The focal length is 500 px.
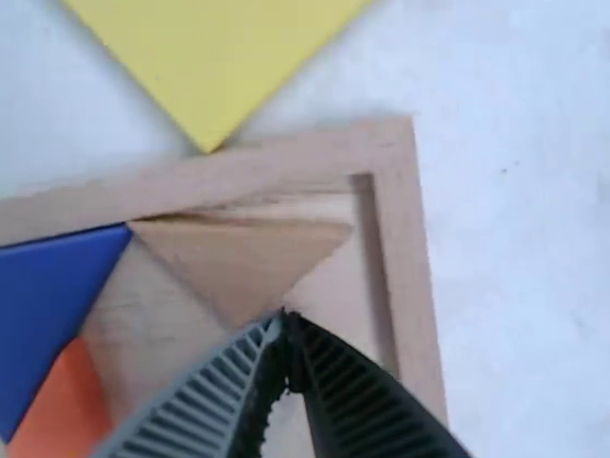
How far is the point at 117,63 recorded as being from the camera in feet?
0.325

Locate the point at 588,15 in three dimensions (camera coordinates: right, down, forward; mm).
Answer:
(53, -40, 94)

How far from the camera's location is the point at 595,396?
12.5cm

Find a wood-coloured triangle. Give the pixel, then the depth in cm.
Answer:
(242, 255), 10.6 cm

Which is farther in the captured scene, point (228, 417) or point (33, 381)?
point (33, 381)

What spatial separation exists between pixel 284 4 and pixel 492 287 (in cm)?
7.5

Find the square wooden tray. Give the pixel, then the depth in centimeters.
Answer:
[398, 262], 10.9 centimeters

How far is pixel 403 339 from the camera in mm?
116

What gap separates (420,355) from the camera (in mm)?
117

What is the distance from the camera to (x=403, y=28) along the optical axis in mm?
95

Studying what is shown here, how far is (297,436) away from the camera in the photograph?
5.01 inches

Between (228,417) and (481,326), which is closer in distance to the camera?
(228,417)

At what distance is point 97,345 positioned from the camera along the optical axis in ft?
0.390

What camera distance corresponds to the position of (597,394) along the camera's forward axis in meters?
0.124

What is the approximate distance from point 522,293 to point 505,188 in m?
0.026

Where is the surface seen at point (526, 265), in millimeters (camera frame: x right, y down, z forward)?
(49, 8, 112)

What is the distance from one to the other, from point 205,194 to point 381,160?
0.120 ft

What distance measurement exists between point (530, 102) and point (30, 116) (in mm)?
101
